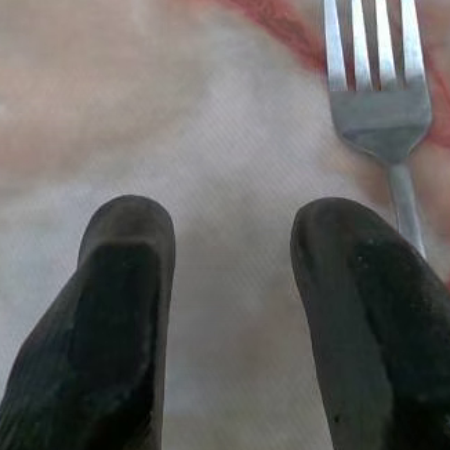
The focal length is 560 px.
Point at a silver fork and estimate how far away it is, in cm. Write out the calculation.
Pixel: (385, 120)
Edge pixels: (331, 113), (428, 98)
Size in pixels = √((428 − 331)² + (113 − 98)²) = 98 px
Physical size ≈ 2.3 cm
Depth = focal length × physical size / size in pixels = 560 × 2.3 / 98 = 13.1 cm
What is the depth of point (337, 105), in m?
0.140
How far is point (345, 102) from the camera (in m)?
0.139
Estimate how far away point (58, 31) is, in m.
0.175
